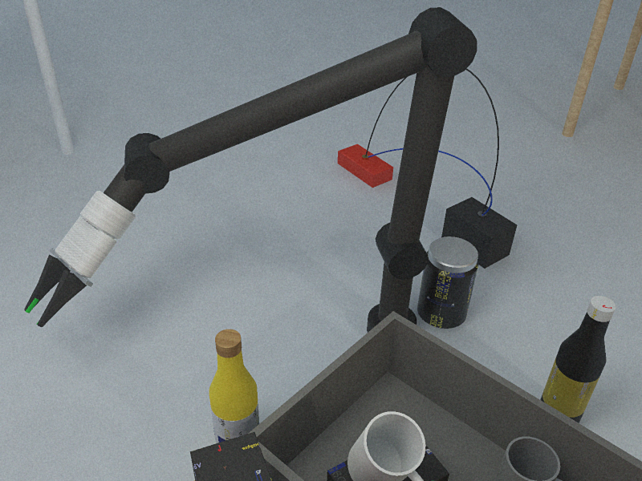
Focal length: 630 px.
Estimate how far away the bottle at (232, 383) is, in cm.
75.6
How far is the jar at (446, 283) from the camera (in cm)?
106.8
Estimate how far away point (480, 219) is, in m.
1.199
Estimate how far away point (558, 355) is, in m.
0.864
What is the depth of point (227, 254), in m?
1.221
